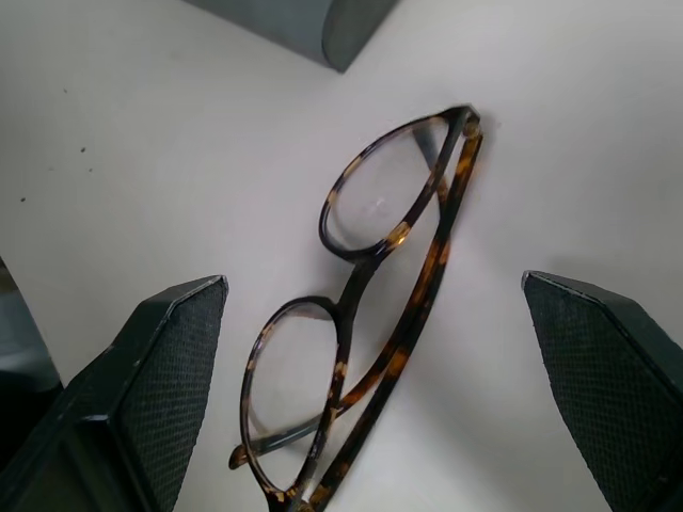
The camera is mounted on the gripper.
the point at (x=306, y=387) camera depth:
12.9 centimetres
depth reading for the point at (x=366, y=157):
14.5 centimetres
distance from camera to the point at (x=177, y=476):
7.1 centimetres
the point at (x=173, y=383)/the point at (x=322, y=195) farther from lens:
the point at (x=322, y=195)
